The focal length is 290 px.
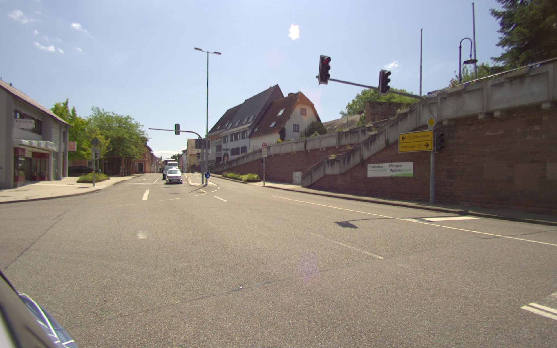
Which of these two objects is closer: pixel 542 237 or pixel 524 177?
pixel 542 237

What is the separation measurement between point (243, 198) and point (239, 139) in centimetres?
4087

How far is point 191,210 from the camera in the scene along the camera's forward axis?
1154cm

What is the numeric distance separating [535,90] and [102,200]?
2000cm

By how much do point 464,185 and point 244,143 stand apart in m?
43.7

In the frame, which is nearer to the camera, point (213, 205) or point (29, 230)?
point (29, 230)

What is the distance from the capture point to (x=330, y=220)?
346 inches

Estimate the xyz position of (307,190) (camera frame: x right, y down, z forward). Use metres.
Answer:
(2.78, 1.43, 24.45)

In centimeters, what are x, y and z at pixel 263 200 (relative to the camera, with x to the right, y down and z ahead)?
(-57, 142, 1554)

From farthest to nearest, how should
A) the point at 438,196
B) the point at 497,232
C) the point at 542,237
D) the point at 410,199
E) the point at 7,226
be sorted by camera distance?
the point at 410,199 > the point at 438,196 > the point at 7,226 > the point at 497,232 > the point at 542,237

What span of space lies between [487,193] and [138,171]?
67.4m

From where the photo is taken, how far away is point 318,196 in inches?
813

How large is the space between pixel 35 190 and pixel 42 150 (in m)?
6.40

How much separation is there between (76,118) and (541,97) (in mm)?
45456

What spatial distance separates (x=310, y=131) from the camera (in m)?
40.1

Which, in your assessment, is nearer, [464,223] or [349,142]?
[464,223]

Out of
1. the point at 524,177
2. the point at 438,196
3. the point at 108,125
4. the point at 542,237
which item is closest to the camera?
the point at 542,237

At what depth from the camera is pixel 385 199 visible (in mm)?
16669

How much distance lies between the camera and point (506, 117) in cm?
1197

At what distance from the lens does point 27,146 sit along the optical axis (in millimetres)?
23105

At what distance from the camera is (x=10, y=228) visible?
26.5 ft

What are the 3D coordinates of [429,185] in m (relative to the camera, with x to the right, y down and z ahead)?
(8.07, 0.61, 15.05)

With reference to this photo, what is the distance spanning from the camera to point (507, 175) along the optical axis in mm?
11940
